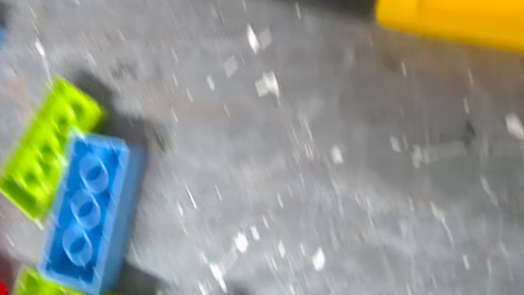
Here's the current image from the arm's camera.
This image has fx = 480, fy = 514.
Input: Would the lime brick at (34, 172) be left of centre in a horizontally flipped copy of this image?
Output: no
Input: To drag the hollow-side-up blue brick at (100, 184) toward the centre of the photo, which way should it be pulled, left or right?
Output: right
